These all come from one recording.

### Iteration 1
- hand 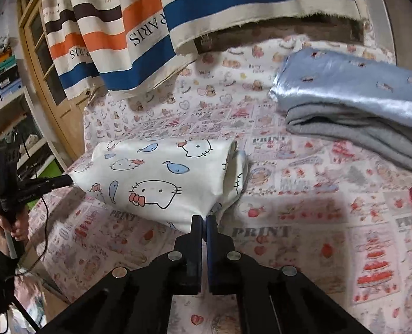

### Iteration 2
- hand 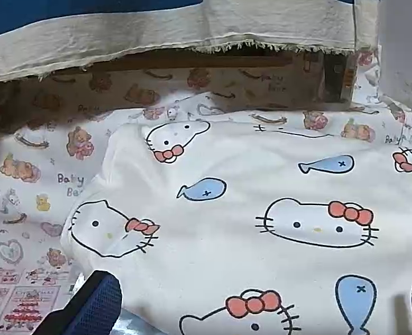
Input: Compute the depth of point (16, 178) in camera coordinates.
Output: roughly 34.2 centimetres
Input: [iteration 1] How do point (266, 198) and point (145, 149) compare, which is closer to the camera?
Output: point (266, 198)
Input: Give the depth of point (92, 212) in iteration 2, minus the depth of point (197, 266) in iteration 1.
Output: 10.8 centimetres
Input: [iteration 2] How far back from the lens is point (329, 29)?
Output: roughly 30.2 centimetres
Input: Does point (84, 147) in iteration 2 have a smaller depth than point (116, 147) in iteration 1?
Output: no
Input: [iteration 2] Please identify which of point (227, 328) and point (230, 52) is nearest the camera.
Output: point (227, 328)
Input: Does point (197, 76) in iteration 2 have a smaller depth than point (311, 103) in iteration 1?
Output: no
